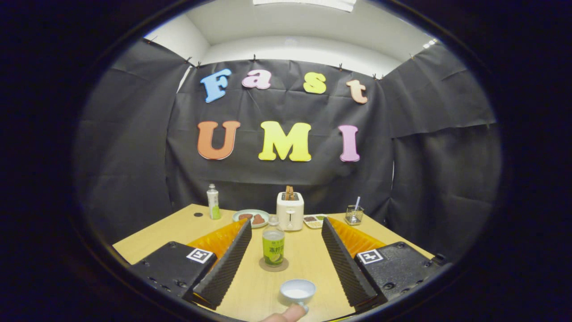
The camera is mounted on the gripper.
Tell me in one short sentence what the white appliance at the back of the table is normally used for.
It is normally used for toasting slices of bread.

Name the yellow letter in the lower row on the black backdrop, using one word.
M

hey which is further back, the spot at pixel x=210, y=103 or the spot at pixel x=280, y=220
Format: JSON
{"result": "spot at pixel x=210, y=103"}

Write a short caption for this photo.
Gripper over a breakfast table

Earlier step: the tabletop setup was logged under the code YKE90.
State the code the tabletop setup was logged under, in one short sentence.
The tabletop setup was logged under the code YKE90.

Compared with the spot at pixel x=289, y=142, is the bottle at x=273, y=247 farther from the camera? Format: JSON
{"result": false}

